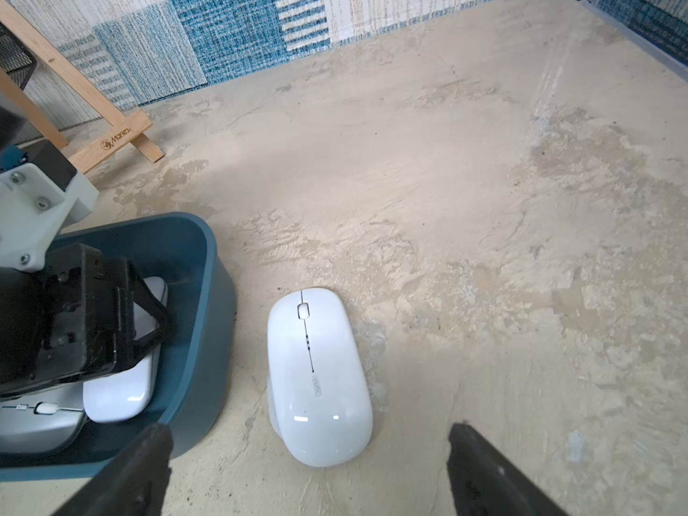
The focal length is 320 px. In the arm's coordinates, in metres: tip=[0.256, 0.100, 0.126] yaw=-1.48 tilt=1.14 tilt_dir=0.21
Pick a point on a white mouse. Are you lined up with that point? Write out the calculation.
White mouse: at (319, 399)
Going straight down, the gripper lands at: (358, 485)
Gap right in the image: about -0.016 m
Gap up in the image: about 0.037 m
Image right, in the arm's axes = (cos(yaw), sin(yaw)) = (cos(-1.48), sin(-1.48)) = (0.091, -0.996)
Image up, in the arm's axes = (-sin(yaw), cos(yaw)) = (0.996, 0.091)
Move = gap right * image right + gap up * image up = -0.016 * (0.091, -0.996) + 0.037 * (0.996, 0.091) = (0.035, 0.019) m
New position = tip + move = (0.256, 0.100) + (0.035, 0.019) = (0.291, 0.119) m
Distance to move = sqrt(0.035^2 + 0.019^2) = 0.040 m
Lined up (within 0.02 m)? 0.040 >= 0.02, so no
